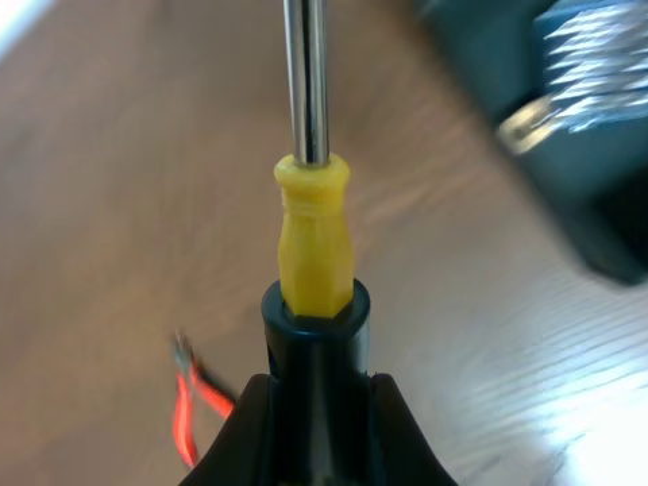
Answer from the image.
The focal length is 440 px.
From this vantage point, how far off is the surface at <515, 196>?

302 millimeters

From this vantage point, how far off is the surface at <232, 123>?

360 millimeters

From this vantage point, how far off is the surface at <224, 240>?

366 millimeters

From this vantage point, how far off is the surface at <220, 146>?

364 millimeters

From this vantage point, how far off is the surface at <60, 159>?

412 millimeters

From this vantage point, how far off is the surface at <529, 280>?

302 millimeters

